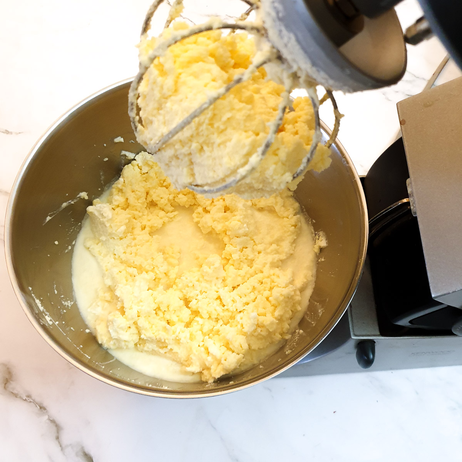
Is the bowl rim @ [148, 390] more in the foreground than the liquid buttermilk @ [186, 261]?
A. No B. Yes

B

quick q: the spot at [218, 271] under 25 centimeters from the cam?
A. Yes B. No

B

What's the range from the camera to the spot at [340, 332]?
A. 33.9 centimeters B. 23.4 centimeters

A

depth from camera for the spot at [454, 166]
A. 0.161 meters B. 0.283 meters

B

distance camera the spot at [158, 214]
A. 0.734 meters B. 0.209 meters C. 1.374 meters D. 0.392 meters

D

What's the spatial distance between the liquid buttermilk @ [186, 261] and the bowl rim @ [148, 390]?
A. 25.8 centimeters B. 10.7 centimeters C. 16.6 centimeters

B

